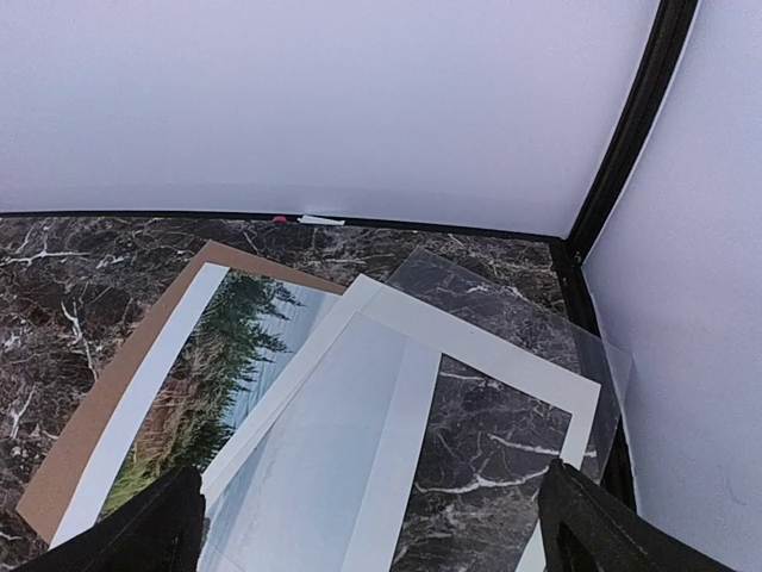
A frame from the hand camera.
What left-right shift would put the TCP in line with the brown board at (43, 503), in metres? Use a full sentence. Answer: Lining my fingers up with the brown board at (43, 503) takes a sideways move of 0.326 metres left.
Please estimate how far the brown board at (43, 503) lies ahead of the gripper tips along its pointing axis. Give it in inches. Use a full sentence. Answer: The approach-axis offset between the TCP and the brown board at (43, 503) is 3.6 inches.
